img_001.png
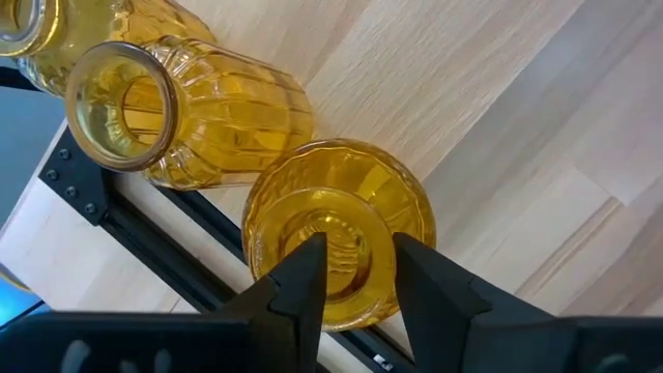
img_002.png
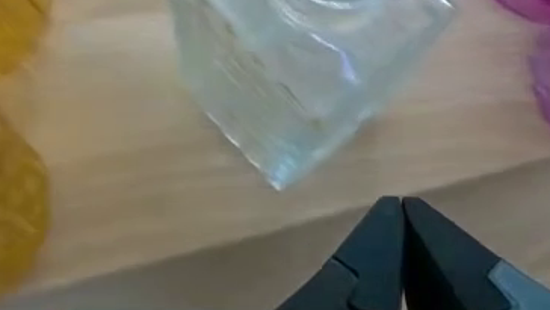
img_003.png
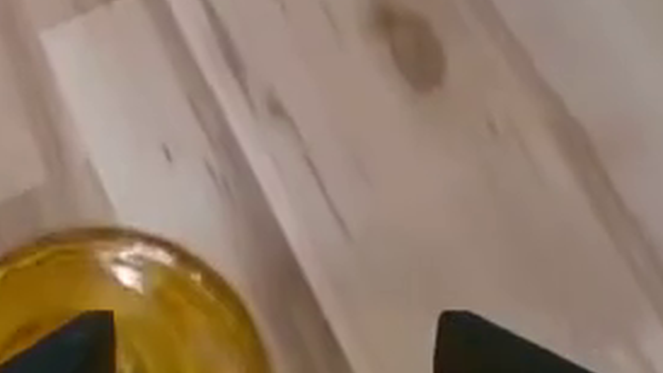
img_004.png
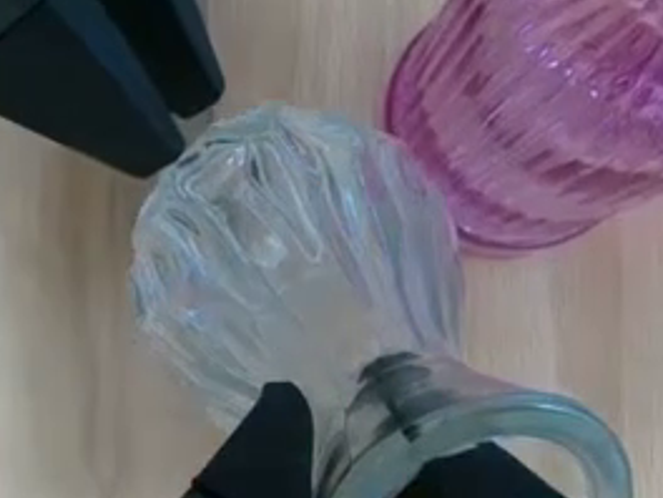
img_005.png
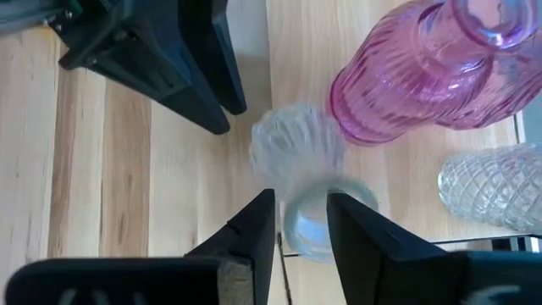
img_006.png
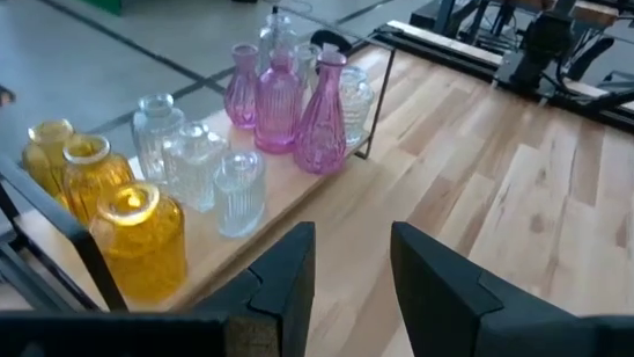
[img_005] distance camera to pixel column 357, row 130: 190 millimetres.
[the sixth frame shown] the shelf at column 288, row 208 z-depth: 442 millimetres.
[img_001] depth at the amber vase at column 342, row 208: 106 millimetres.
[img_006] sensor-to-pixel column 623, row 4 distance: 1553 millimetres.
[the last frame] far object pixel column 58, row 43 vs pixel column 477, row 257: Pixel column 58, row 43.
